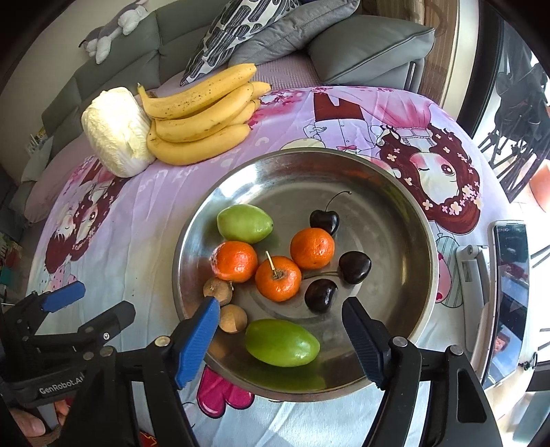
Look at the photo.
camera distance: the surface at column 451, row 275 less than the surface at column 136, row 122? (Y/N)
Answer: Y
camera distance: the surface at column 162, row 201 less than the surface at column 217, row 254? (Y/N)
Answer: N
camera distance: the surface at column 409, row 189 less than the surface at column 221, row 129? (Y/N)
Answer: Y
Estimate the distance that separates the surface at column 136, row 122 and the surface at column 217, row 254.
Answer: around 25.8 cm
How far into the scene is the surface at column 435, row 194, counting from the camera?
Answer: around 19.0 cm
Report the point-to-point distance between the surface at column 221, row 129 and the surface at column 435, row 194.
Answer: around 29.9 cm
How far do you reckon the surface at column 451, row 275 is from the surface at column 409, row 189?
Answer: around 10.5 cm
